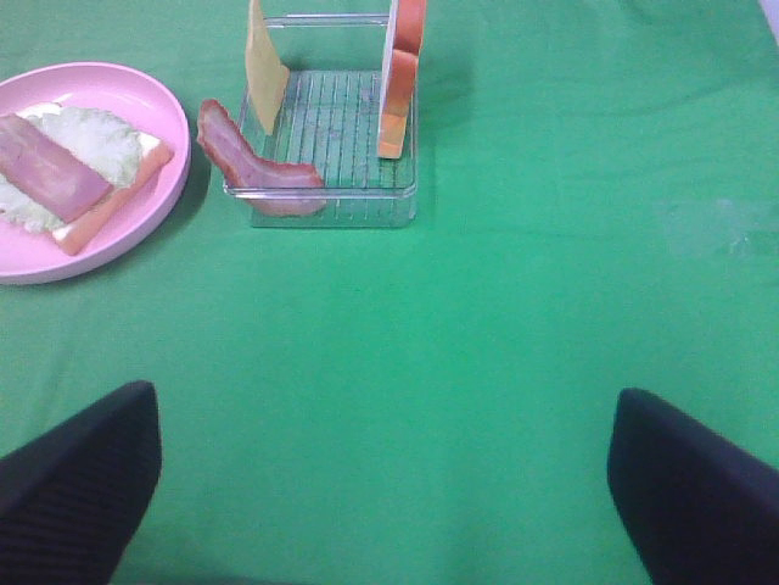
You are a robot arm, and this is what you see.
1. If the gripper moves 19 inches in the direction it points, is it still short of the bacon strip @ [37, 165], or not? Write 1 for yes and 0 for no.
0
2. To center the gripper on the bacon strip @ [37, 165], go left or right?
left
